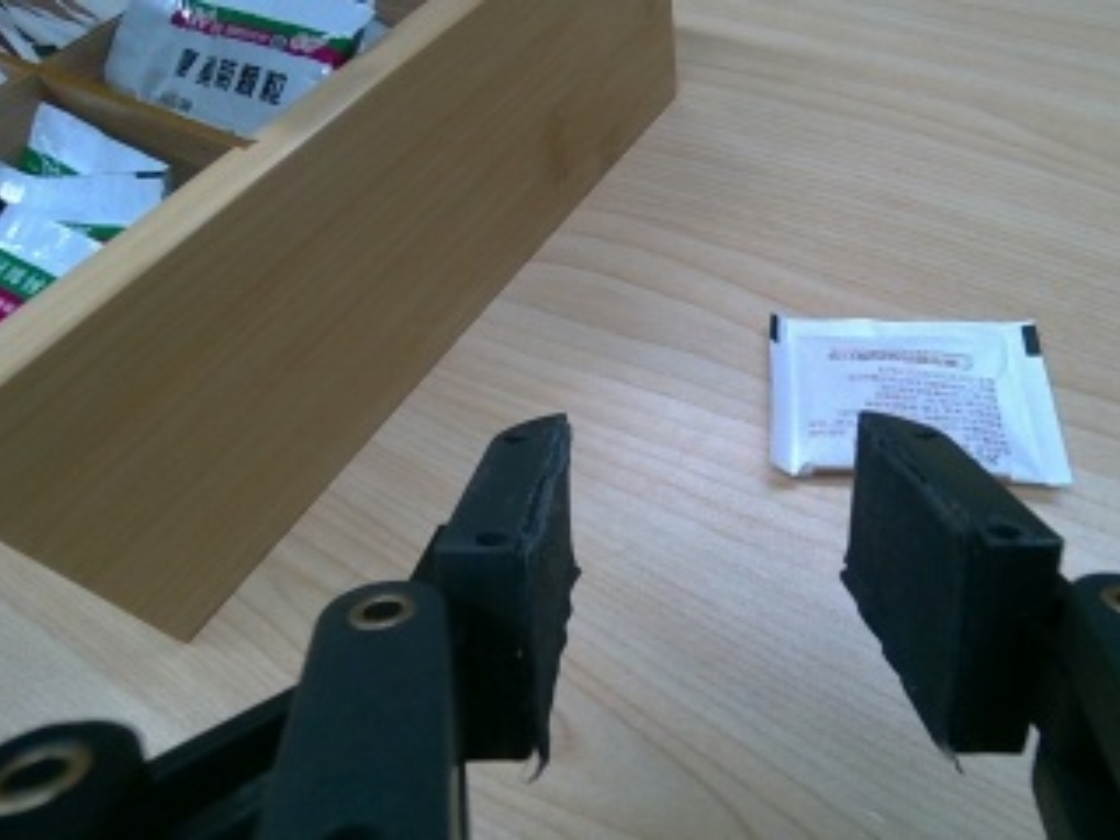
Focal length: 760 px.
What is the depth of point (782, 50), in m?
0.286
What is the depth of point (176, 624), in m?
0.165
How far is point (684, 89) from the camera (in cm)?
27.7
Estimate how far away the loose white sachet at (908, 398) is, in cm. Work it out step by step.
Real span ≈ 6.8 cm
Opposite edges: (770, 393), (1053, 405)
Apparent span = √((1053 - 770)² + (405 - 393)²) = 283 px
Depth = focal length × real span / apparent span = 760 × 6.8 / 283 = 18.3 cm
